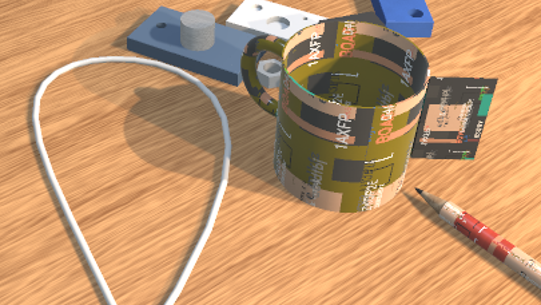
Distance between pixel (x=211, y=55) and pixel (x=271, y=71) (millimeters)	44
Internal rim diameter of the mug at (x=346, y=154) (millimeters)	81
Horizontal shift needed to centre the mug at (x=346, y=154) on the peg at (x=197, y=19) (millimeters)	145
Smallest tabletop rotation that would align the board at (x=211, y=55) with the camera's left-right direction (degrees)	24
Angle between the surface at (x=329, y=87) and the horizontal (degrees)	89
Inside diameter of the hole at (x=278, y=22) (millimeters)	18
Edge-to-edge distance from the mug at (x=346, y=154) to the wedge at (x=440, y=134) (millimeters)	6
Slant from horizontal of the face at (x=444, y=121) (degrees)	90
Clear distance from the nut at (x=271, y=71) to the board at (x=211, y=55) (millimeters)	6
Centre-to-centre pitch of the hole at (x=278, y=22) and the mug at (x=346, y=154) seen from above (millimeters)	143
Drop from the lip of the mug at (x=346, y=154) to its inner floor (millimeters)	78
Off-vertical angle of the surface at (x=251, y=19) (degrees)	89
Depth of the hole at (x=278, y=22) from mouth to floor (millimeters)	5
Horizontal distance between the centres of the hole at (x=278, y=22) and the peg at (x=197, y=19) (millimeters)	65
